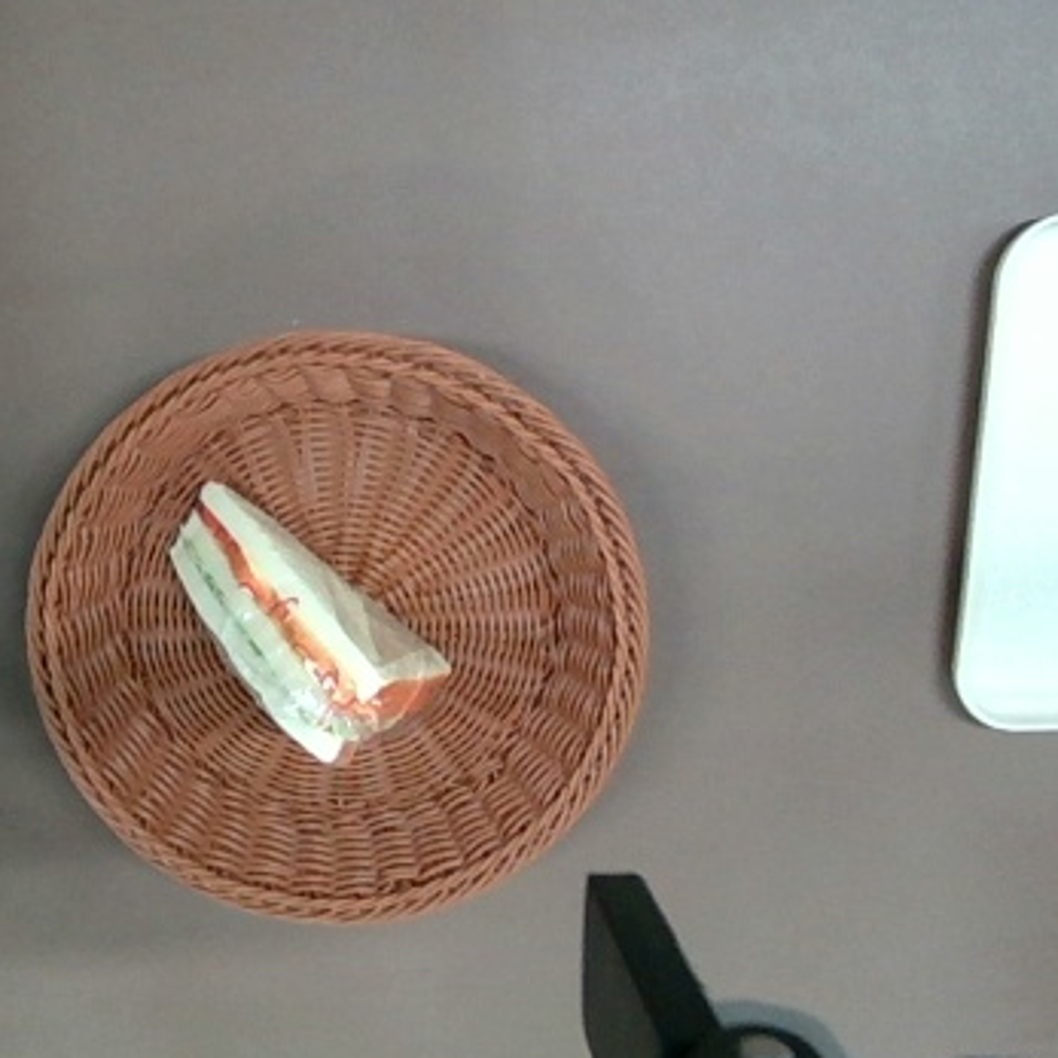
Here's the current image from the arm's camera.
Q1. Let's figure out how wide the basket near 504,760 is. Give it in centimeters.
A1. 29.1 cm

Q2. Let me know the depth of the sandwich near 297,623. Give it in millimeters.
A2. 512 mm

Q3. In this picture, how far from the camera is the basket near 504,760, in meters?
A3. 0.603 m

